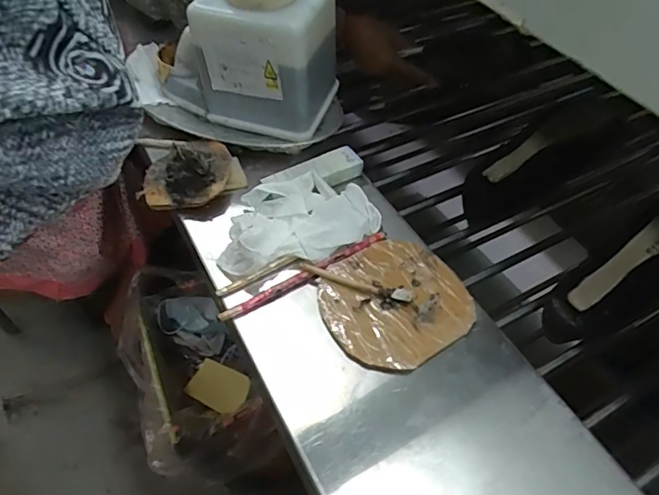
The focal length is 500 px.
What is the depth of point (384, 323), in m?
0.53
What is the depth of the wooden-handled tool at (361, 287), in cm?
53.4
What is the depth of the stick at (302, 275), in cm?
54.8
